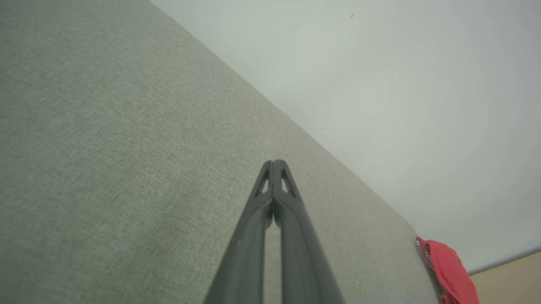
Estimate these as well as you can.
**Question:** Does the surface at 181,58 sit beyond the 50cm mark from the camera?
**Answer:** No.

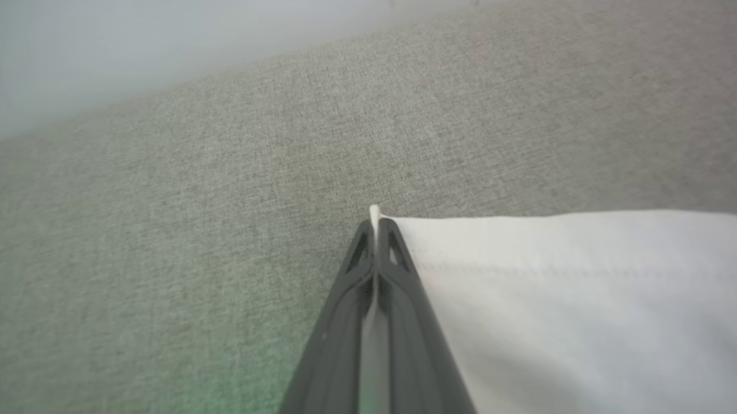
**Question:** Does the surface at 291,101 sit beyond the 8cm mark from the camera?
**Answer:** Yes.

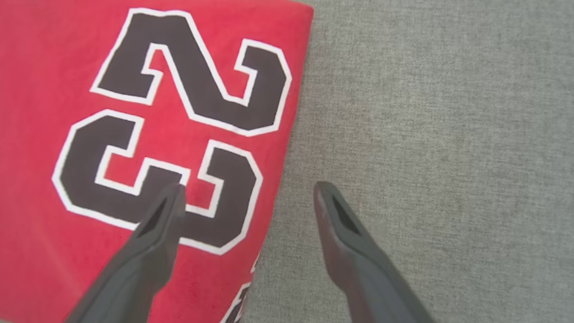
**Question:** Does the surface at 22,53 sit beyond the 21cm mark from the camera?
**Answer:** No.

